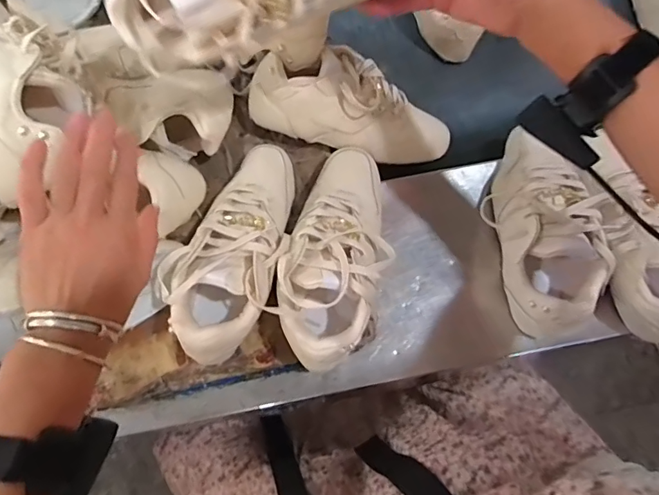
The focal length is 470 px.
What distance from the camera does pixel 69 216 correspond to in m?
0.31

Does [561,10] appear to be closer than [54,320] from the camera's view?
No

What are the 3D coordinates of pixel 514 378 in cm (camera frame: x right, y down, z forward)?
(22.8, 16.2, 59.6)

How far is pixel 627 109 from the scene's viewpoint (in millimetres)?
348

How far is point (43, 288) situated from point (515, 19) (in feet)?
1.27

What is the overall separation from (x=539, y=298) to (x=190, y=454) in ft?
1.67

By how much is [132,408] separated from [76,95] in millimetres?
331

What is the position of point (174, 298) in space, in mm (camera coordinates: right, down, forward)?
(-155, 51, 469)

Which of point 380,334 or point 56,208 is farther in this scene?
point 380,334

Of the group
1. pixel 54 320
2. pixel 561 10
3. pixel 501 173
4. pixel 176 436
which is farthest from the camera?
pixel 176 436

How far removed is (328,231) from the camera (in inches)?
19.56

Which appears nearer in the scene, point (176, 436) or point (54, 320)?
point (54, 320)

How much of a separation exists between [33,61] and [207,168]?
22.0 cm

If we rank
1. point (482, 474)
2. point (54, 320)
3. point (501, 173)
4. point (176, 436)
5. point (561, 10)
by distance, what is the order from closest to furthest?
point (54, 320) < point (561, 10) < point (482, 474) < point (501, 173) < point (176, 436)

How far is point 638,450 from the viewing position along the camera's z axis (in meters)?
1.36

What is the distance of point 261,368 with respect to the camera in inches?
20.51

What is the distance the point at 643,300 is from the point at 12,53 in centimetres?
65.8

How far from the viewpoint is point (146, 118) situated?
50.8 cm

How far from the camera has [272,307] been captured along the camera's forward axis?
0.48m

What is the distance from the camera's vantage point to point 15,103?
39.7 centimetres

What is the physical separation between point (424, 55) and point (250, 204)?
39.6 cm

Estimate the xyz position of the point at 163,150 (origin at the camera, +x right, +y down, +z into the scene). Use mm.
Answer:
(-190, -111, 535)

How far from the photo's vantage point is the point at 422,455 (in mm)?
471
